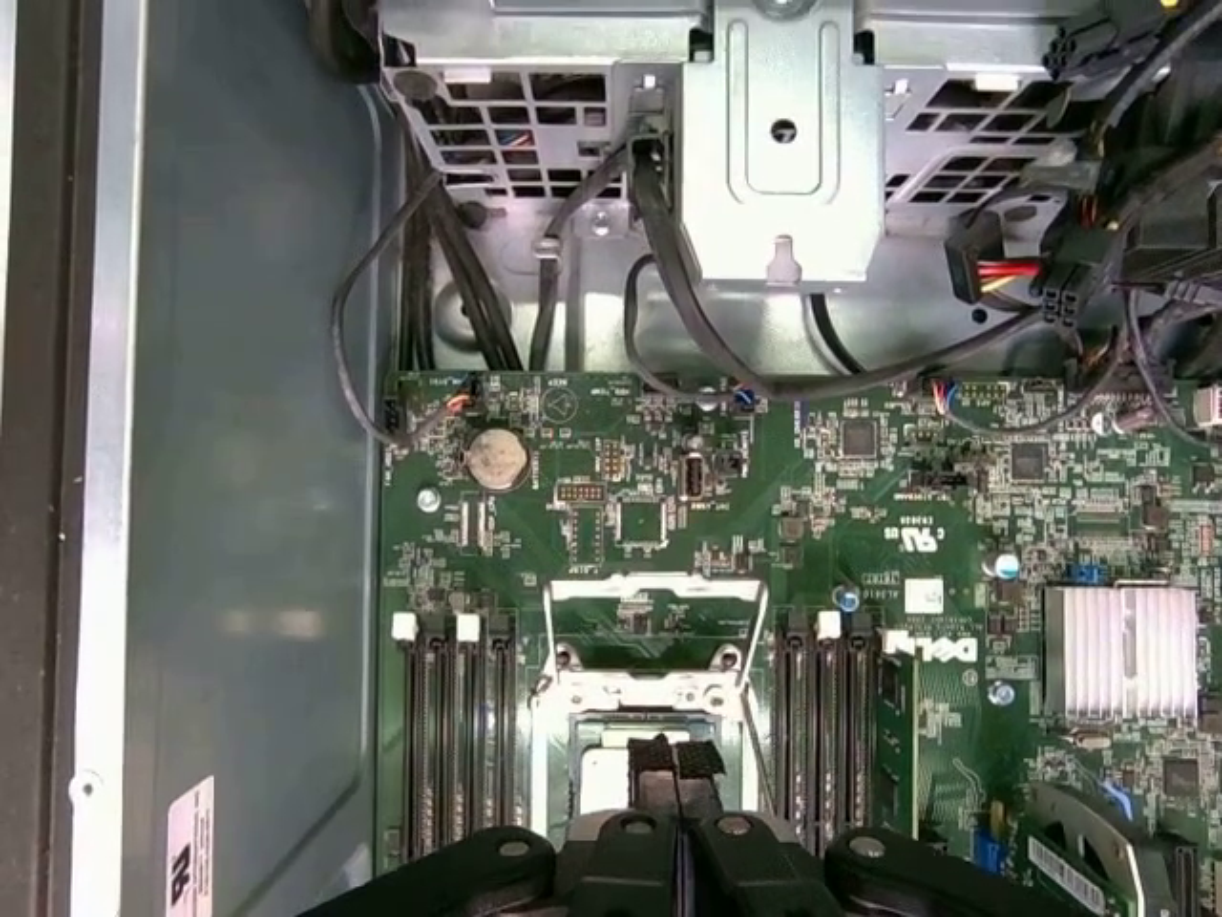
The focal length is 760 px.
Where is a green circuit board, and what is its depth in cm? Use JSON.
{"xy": [575, 478], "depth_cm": 25.7}
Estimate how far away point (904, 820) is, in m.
0.23
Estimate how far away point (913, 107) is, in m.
0.20
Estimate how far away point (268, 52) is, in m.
0.18
